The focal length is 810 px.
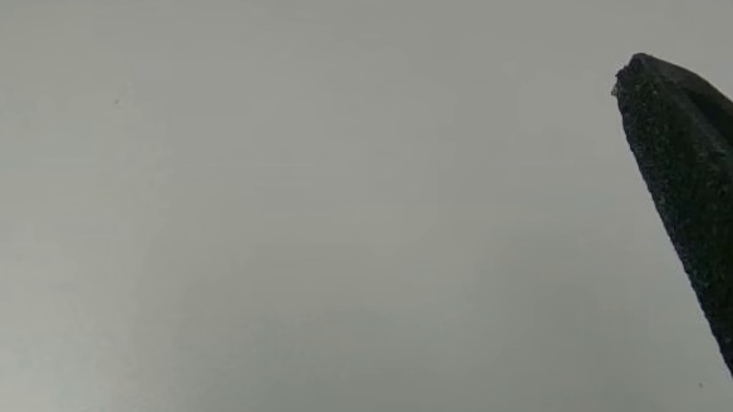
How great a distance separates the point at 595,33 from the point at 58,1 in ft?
0.792

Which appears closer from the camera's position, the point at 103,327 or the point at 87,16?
the point at 103,327

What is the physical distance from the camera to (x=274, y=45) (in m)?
0.342

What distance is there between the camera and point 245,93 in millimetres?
321

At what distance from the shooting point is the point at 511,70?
34.1cm

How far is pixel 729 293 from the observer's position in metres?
0.101

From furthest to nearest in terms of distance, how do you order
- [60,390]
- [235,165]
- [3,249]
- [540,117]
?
[540,117]
[235,165]
[3,249]
[60,390]

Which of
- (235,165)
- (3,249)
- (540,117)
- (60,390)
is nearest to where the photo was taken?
(60,390)

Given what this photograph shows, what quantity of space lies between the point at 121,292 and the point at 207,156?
64 mm

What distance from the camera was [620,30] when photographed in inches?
14.37

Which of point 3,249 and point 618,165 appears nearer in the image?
point 3,249

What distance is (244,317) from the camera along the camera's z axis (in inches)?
10.01

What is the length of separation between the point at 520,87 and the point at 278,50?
10.0 centimetres

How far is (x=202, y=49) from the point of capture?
0.337 m

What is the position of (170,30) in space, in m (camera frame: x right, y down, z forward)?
(-0.086, -0.077, 0.343)

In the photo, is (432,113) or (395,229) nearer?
(395,229)

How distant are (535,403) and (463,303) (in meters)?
0.036

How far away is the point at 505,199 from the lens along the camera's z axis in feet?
0.971

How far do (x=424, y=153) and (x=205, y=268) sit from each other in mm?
94

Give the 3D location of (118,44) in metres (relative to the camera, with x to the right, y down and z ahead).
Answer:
(-0.107, -0.069, 0.334)

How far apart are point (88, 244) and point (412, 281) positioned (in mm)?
108

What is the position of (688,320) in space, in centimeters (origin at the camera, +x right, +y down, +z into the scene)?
(9.6, 3.4, 26.9)

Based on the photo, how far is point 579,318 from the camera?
266mm
